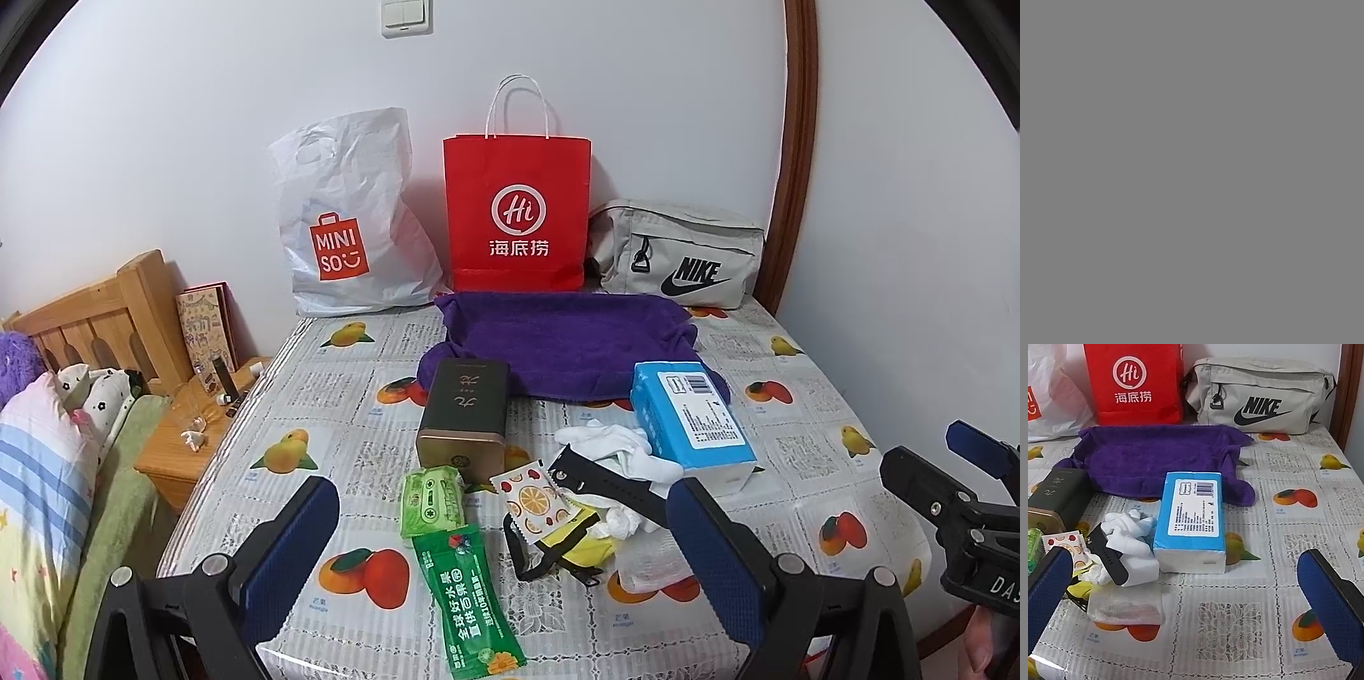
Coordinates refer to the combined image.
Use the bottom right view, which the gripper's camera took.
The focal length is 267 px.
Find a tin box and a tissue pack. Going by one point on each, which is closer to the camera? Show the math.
Tin box: pixel (1054, 499), depth ~ 38.4 cm
Tissue pack: pixel (1192, 521), depth ~ 34.4 cm
Compare the depths: 34.4 < 38.4
Closer to the camera: tissue pack
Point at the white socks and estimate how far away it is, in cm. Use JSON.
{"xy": [1131, 542], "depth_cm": 30.6}
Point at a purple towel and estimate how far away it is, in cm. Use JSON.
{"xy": [1154, 458], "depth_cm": 56.9}
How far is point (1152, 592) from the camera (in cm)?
32.1
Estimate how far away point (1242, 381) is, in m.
0.598
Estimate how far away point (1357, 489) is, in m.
0.463
